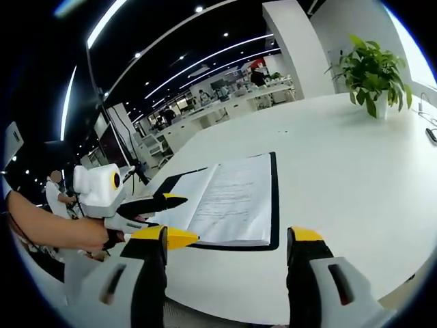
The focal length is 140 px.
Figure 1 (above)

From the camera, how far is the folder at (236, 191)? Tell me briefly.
It's roughly 0.35 m from the lens.
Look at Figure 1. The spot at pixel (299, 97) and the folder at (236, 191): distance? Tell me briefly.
Estimated: 2.90 m.
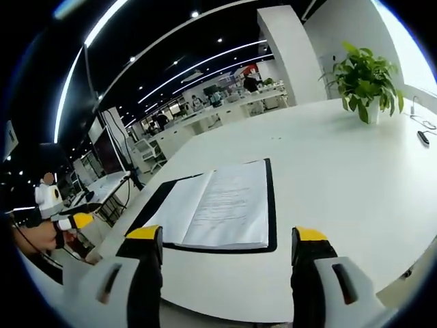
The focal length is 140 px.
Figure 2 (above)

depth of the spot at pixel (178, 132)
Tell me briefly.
Around 2.67 m.
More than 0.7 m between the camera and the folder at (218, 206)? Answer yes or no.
No.
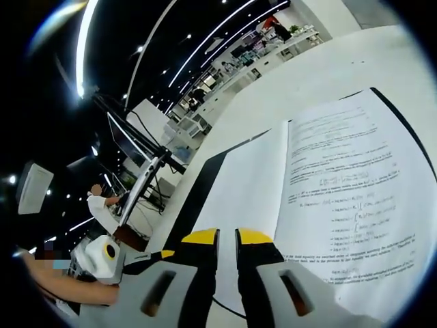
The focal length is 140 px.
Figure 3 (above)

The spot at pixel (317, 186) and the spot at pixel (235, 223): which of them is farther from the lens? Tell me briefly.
It would be the spot at pixel (235, 223).
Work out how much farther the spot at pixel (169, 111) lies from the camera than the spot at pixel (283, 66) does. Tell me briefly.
4.46 m.
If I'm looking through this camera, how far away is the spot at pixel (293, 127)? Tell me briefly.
0.22 m or so.
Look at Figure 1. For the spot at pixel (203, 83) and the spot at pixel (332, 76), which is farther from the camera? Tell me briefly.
Probably the spot at pixel (203, 83).
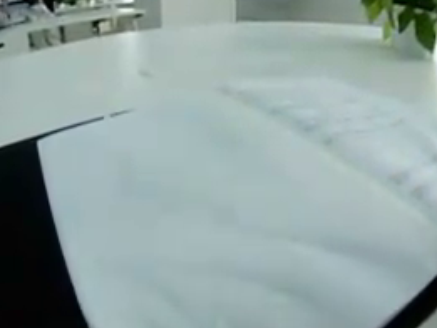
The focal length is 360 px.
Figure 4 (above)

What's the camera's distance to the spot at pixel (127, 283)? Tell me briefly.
Looks like 0.15 m.
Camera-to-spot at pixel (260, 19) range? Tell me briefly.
3.58 m, roughly.
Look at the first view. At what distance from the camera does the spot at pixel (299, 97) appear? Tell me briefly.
Its depth is about 2.37 m.
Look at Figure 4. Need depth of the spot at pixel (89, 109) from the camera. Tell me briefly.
It's about 0.37 m away.
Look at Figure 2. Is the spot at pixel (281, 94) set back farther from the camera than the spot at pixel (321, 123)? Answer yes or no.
Yes.
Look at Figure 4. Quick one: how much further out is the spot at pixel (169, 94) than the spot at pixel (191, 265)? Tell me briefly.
Looks like 0.25 m.
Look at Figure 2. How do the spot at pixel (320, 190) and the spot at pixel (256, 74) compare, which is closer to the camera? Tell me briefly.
That's the spot at pixel (320, 190).
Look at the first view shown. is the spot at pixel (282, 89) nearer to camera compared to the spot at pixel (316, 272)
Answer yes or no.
No.
